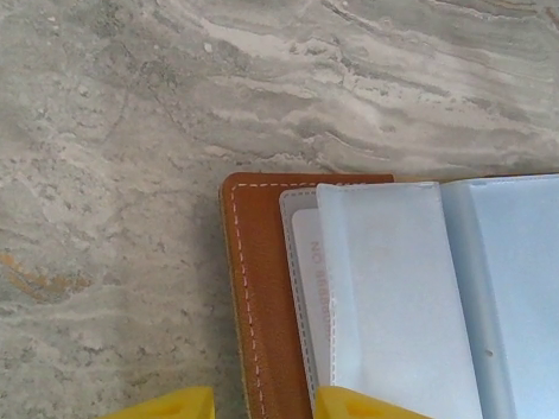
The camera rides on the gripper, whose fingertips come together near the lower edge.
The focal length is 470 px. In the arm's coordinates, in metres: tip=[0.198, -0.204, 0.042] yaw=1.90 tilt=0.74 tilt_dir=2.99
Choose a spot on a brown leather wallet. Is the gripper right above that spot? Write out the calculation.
Brown leather wallet: pixel (264, 298)
Spot straight below the gripper: (239, 402)
Gap right in the picture ~ 0.005 m
Gap up in the picture ~ 0.024 m
Picture right, in the arm's axes = (cos(yaw), sin(yaw)) = (cos(1.90), sin(1.90)) = (-0.323, 0.946)
Picture up, in the arm's axes = (-sin(yaw), cos(yaw)) = (-0.946, -0.323)
Move = gap right * picture right + gap up * picture up = 0.005 * (-0.323, 0.946) + 0.024 * (-0.946, -0.323) = (-0.024, -0.003) m
New position = tip + move = (0.198, -0.204) + (-0.024, -0.003) = (0.174, -0.207) m
Distance to move = sqrt((-0.024)**2 + (-0.003)**2) = 0.024 m
Lined up (within 0.02 m)? 0.024 >= 0.02, so no
